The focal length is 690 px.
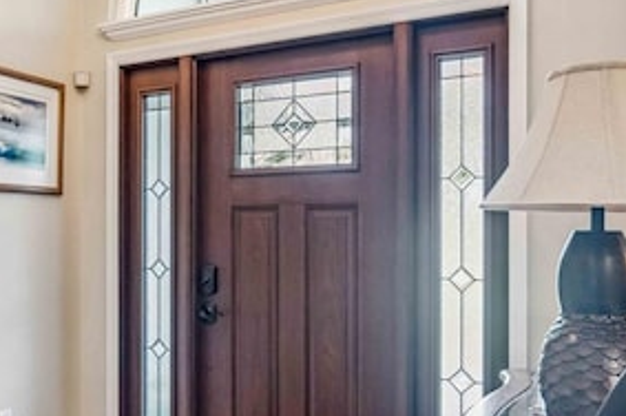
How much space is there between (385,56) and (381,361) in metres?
1.15

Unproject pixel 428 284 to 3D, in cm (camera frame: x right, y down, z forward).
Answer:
(41, 28, 257)

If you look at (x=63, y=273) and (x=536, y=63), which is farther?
(x=63, y=273)

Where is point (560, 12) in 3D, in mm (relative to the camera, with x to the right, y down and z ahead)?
(807, -646, 2390)

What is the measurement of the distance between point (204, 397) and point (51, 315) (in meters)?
0.79

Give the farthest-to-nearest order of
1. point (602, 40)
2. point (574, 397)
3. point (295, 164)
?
point (295, 164)
point (602, 40)
point (574, 397)

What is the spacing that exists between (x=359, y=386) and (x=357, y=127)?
100cm

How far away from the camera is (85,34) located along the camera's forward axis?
10.4ft

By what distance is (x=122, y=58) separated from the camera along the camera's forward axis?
3054mm

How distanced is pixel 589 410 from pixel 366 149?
149 centimetres

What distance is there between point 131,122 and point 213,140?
0.43m

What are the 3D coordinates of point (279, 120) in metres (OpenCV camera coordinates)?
(-0.15, -0.36, 2.85)

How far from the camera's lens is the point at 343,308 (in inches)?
106

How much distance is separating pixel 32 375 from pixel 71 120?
117 centimetres

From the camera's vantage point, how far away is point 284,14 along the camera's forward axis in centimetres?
277

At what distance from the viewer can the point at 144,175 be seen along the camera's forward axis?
308 cm

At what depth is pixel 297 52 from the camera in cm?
280

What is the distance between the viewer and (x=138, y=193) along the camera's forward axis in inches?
121

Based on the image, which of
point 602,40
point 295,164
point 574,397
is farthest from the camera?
point 295,164

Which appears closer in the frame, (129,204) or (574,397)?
(574,397)

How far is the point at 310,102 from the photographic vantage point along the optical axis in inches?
110

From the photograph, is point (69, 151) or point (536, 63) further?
point (69, 151)

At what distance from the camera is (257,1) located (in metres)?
2.78
